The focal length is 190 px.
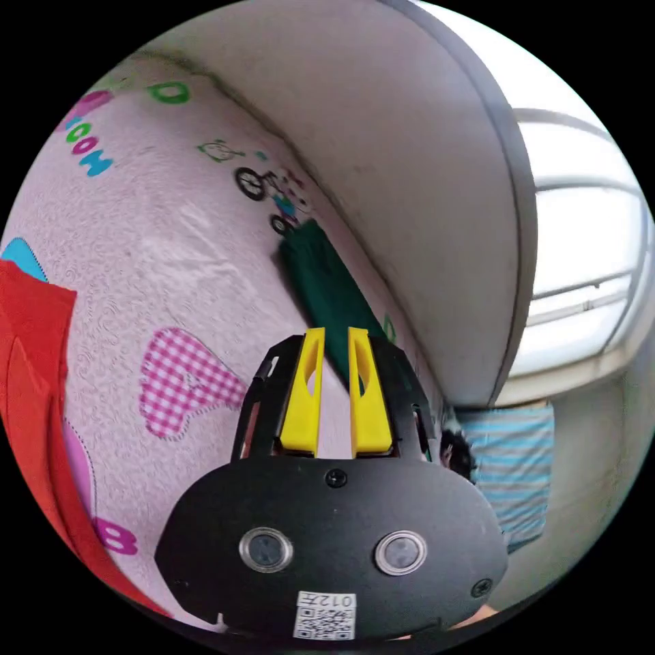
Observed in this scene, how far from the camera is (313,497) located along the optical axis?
4.2 cm

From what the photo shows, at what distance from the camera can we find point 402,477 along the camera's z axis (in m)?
0.04

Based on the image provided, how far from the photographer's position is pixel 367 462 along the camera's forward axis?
50 millimetres

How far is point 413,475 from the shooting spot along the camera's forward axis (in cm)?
4.5

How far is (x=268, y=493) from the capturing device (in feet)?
0.14

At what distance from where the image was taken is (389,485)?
44 millimetres

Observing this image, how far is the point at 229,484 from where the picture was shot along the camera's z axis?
0.04 m

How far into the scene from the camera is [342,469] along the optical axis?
1.92 inches
